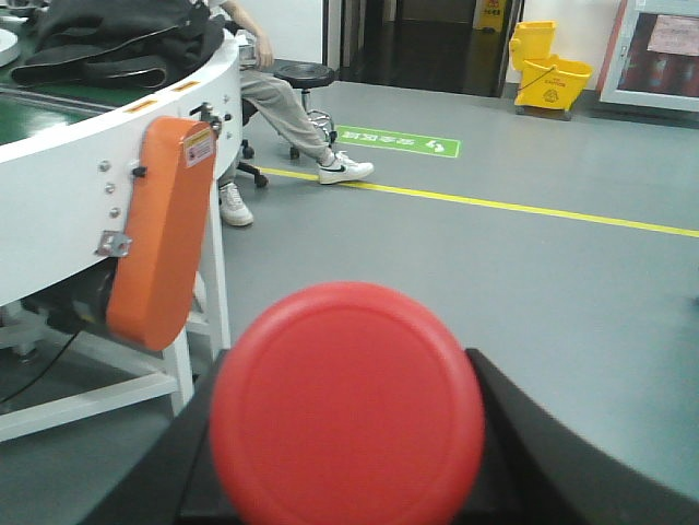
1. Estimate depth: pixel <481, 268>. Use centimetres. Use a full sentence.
The depth of pixel <481, 268> is 206.7 centimetres.
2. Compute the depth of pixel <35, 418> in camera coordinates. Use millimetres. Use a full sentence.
Pixel <35, 418> is at a depth of 1204 millimetres.
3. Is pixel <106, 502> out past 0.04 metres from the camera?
Yes
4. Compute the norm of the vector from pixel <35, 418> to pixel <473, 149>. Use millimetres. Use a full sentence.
The distance from pixel <35, 418> to pixel <473, 149> is 2531 millimetres.
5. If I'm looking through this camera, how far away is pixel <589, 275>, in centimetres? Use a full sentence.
The distance between the lens and pixel <589, 275> is 205.8 centimetres.
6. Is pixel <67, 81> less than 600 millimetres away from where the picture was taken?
No
